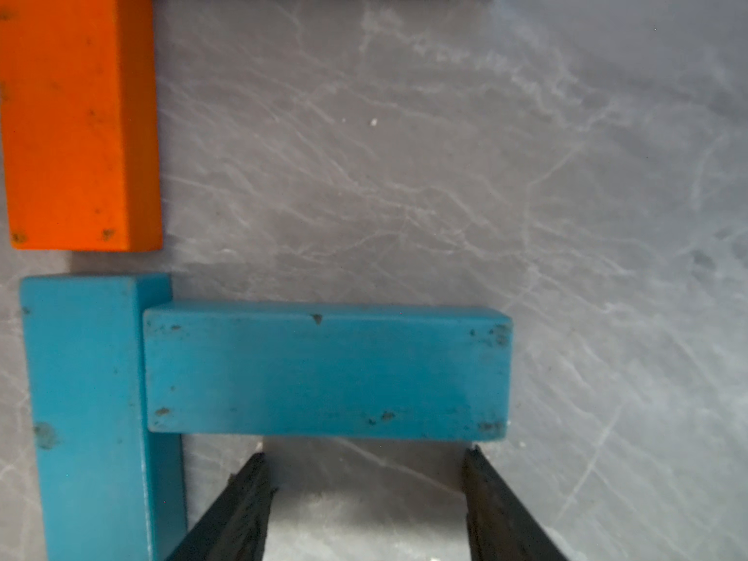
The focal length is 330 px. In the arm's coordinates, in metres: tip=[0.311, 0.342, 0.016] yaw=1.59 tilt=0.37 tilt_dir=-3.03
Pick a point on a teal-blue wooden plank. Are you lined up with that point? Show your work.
Teal-blue wooden plank: pixel (271, 369)
Going straight down, the gripper lands at: (369, 467)
Error right in the image ≈ -0.023 m
Error up in the image ≈ 0.032 m
Image right, in the arm's axes = (cos(yaw), sin(yaw)) = (cos(1.59), sin(1.59)) = (-0.019, 1.000)
Image up, in the arm's axes = (-sin(yaw), cos(yaw)) = (-1.000, -0.019)
Move = error right * image right + error up * image up = -0.023 * (-0.019, 1.000) + 0.032 * (-1.000, -0.019) = (-0.032, -0.024) m
New position = tip + move = (0.311, 0.342) + (-0.032, -0.024) = (0.279, 0.318) m
Length of the move = sqrt((-0.032)^2 + (-0.024)^2) = 0.040 m
Lined up (within 0.02 m)? 0.040 >= 0.02, so no
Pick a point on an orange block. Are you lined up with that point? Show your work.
Orange block: pixel (73, 49)
Going straight down, the gripper lands at: (369, 467)
Error right in the image ≈ -0.067 m
Error up in the image ≈ 0.102 m
Image right, in the arm's axes = (cos(yaw), sin(yaw)) = (cos(1.59), sin(1.59)) = (-0.019, 1.000)
Image up, in the arm's axes = (-sin(yaw), cos(yaw)) = (-1.000, -0.019)
Move = error right * image right + error up * image up = -0.067 * (-0.019, 1.000) + 0.102 * (-1.000, -0.019) = (-0.101, -0.069) m
New position = tip + move = (0.311, 0.342) + (-0.101, -0.069) = (0.210, 0.273) m
Length of the move = sqrt((-0.101)^2 + (-0.069)^2) = 0.122 m
Lined up (within 0.02 m)? 0.122 >= 0.02, so no
